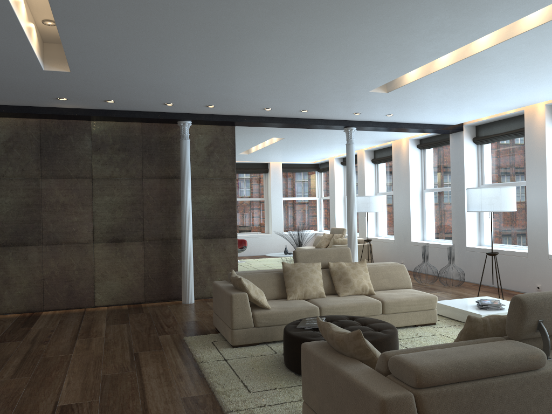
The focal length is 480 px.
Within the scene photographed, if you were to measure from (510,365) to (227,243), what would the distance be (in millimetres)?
6028

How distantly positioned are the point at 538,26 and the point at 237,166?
11.8m

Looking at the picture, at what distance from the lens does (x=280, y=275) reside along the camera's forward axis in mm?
5819

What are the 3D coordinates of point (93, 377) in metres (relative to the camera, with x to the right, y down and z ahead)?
(-1.62, 1.51, 4.26)

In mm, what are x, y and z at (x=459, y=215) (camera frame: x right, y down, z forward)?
(3570, 163, 9298)

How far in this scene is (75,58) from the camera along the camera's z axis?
4.74 meters

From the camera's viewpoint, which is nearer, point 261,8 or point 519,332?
point 519,332

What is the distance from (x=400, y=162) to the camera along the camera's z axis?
11.2m

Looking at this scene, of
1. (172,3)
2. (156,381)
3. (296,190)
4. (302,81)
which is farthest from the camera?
(296,190)

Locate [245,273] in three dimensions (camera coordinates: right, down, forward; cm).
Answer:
(-38, 80, 582)

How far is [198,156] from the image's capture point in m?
7.95

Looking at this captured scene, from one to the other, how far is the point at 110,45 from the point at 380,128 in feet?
17.8

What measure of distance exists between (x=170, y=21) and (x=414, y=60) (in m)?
2.59

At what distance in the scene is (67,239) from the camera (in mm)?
7292

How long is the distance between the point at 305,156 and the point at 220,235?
647 centimetres

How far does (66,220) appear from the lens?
7.29 metres

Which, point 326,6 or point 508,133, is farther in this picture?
point 508,133

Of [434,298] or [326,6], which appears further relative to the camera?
[434,298]

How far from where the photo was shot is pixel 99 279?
7.43 metres

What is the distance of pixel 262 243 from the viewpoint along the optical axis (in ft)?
50.4

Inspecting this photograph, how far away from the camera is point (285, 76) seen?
5526mm

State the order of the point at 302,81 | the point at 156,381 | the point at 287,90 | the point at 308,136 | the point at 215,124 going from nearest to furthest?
the point at 156,381
the point at 302,81
the point at 287,90
the point at 215,124
the point at 308,136

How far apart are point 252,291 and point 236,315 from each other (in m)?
0.29
